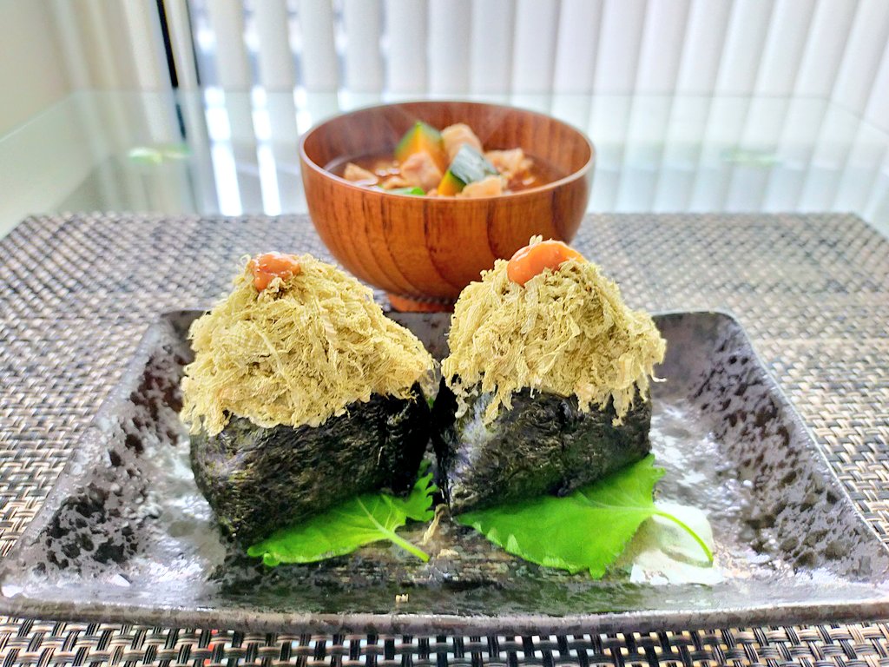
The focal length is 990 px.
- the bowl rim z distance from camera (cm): 36
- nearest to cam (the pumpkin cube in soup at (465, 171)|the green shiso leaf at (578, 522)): green shiso leaf
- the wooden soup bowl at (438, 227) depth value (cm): 36
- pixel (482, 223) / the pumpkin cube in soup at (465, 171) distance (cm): 4
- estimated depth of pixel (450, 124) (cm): 45
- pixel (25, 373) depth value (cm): 38
